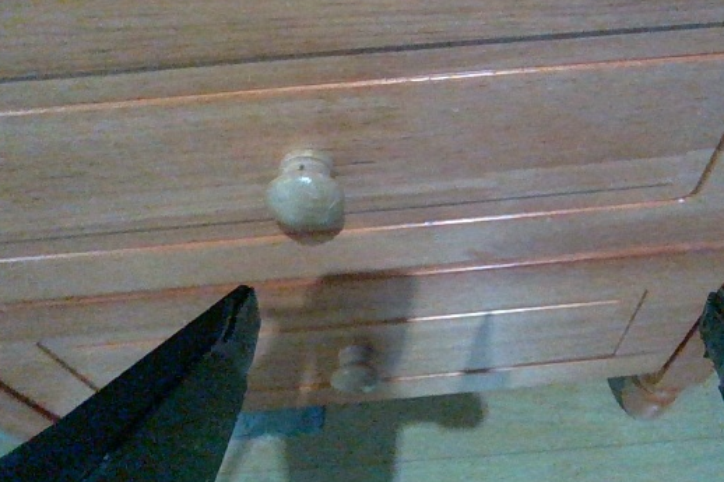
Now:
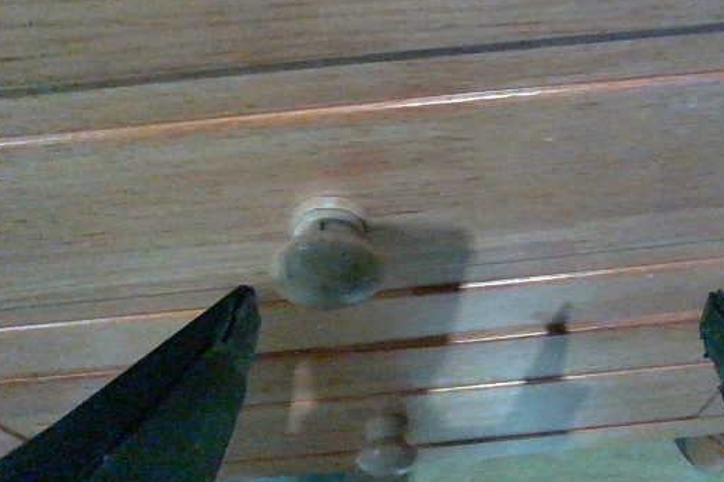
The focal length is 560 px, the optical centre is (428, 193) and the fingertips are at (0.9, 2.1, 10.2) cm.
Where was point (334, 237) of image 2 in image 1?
[311, 174]
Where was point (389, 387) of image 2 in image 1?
[357, 316]
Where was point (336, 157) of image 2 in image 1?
[311, 120]
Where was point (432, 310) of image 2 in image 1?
[387, 246]
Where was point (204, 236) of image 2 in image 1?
[219, 179]
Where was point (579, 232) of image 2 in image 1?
[488, 181]
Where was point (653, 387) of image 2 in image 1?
[572, 323]
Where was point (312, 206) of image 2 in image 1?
[295, 155]
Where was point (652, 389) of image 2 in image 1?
[571, 325]
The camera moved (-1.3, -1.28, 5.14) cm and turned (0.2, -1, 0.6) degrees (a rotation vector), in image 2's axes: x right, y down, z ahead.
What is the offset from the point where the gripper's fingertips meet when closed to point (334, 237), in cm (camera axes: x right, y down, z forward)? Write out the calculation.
In image 1: (311, 174)
Lens distortion: small
Corrected for the turn = (311, 174) rotated by (-0.2, 1, -0.6) degrees = (321, 177)
Shift in y = 177 - 237 = -60 px
Pixels from centre = 177 - 193 = -16 px
Depth = (focal length · move down - pixels from centre · move ahead) / shift = (560 · (-1.28) - (-16) · 5.14) / (-60) = (-716.8 - (-82.24)) / (-60) = -634.56 / (-60) = 10.6 cm
Right of the camera = (x - centre x) · depth / focal length = (334 - 428) · 10.6 / 560 = -1.8 cm
Down from the camera = (y - centre y) · depth / focal length = (237 - 193) · 10.6 / 560 = 0.8 cm
Offset = (right, down, depth) - fingertips = (-1.8, 0.8, 10.6) - (0.9, 2.1, 10.2) = (-2.7, -1.3, 0.4) cm
If I closed now, would that point be between the fingertips? maybe
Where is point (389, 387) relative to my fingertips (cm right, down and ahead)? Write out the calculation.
In image 1: (357, 316)
Lens distortion: small
Corrected for the turn = (357, 316) rotated by (-0.2, 1, -0.6) degrees = (368, 318)
Shift in y = 318 - 387 = -69 px
Pixels from centre = 318 - 193 = 125 px
Depth = (focal length · move down - pixels from centre · move ahead) / shift = (560 · (-1.28) - 125 · 5.14) / (-69) = (-716.8 - 642.5) / (-69) = -1359.3 / (-69) = 19.7 cm
Right of the camera = (x - centre x) · depth / focal length = (389 - 428) · 19.7 / 560 = -1.4 cm
Down from the camera = (y - centre y) · depth / focal length = (387 - 193) · 19.7 / 560 = 6.8 cm
Offset = (right, down, depth) - fingertips = (-1.4, 6.8, 19.7) - (0.9, 2.1, 10.2) = (-2.3, 4.7, 9.5) cm
If I closed now, would that point be between the fingertips? no
